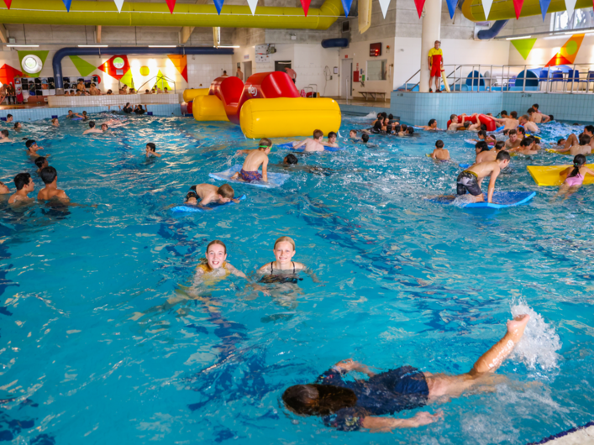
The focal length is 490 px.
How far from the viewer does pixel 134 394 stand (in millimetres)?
2780

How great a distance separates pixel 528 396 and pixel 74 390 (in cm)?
255

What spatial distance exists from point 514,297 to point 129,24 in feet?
51.9

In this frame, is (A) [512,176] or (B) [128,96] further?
(B) [128,96]

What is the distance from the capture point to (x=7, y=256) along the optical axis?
485 cm

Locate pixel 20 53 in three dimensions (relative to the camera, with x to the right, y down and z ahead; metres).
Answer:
(-12.36, -7.57, 21.52)

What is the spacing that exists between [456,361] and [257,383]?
125 centimetres

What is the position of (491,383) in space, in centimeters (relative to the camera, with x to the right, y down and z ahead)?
(108, 89, 274)

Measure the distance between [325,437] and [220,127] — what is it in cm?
1342

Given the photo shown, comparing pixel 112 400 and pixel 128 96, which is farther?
pixel 128 96

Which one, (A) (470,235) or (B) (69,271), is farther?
(A) (470,235)

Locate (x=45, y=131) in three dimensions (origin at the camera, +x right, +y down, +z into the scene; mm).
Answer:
(-7399, -2684, 14191)

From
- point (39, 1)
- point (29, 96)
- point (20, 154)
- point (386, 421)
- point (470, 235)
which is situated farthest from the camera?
point (29, 96)

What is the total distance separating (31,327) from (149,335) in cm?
91

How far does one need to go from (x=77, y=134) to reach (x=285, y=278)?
1143 cm

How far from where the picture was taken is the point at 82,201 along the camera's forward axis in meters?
6.81

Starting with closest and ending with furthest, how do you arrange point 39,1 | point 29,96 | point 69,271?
point 69,271 → point 39,1 → point 29,96

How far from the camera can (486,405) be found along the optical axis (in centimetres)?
261

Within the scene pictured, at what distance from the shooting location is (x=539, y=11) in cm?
1436

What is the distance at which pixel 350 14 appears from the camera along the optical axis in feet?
64.8

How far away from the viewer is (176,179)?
8170 millimetres

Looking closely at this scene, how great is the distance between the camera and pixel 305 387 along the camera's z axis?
240 centimetres

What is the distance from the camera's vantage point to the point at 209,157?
9.79 meters
